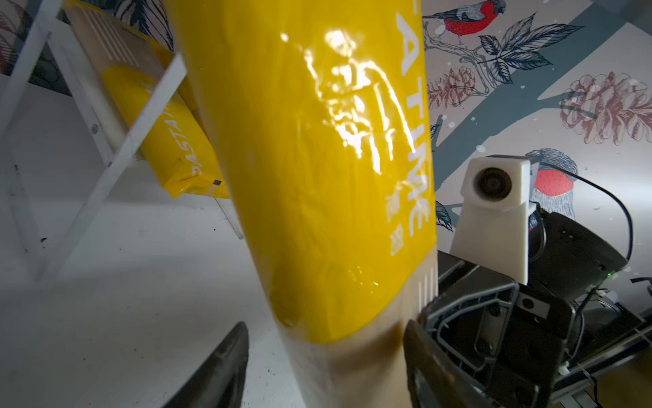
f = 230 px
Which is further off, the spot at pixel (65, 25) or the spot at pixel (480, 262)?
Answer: the spot at pixel (65, 25)
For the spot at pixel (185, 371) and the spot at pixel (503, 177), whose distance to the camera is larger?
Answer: the spot at pixel (185, 371)
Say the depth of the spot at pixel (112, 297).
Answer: 26.1 cm
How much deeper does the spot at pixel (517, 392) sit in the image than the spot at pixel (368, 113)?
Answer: 7.2 cm
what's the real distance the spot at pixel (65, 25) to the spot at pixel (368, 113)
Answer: 38.0 cm
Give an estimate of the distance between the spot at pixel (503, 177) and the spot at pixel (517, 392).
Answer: 11.9 cm
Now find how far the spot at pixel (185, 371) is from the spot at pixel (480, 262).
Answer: 32.8 cm
